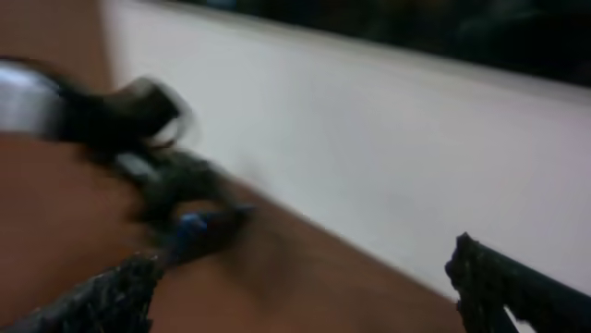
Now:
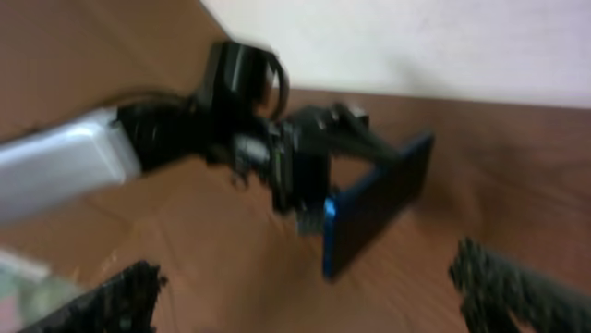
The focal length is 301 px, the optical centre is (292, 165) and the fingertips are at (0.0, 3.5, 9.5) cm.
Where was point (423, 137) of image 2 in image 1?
[250, 206]
